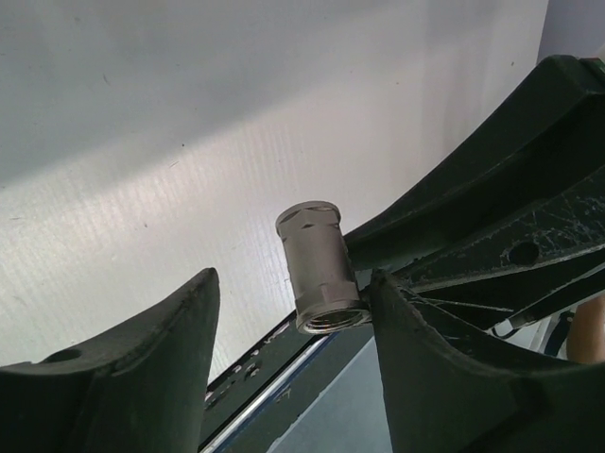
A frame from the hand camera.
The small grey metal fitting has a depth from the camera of 5.2 inches.
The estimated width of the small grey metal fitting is 0.8 inches.
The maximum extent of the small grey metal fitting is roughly 1.9 inches.
